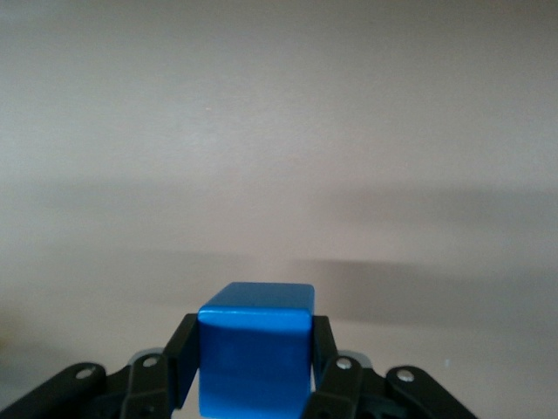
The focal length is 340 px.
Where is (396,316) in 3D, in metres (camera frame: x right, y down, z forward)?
(0.095, 0.087, 0.278)

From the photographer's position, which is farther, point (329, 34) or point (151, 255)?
point (151, 255)

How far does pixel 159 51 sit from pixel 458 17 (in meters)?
0.23

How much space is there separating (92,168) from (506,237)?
1.167 ft

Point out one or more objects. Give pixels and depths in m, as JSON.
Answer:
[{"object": "blue block", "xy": [255, 358], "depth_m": 0.144}]

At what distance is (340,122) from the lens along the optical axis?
26.4cm

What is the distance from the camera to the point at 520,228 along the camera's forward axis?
0.25 metres

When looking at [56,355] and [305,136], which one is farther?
[56,355]

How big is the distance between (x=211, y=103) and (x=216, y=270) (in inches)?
5.67

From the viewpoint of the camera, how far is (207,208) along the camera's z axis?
295mm

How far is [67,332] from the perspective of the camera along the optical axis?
34.3cm

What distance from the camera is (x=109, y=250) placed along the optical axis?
320 mm

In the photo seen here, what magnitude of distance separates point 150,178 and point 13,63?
0.17 meters

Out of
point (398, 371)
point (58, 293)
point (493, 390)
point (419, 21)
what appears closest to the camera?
point (398, 371)

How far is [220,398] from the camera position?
14.6 centimetres

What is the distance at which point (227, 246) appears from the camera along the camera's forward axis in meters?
0.30

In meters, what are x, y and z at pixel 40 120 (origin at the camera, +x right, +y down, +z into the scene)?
(-0.226, -0.085, 0.314)

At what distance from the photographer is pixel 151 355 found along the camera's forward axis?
118 millimetres
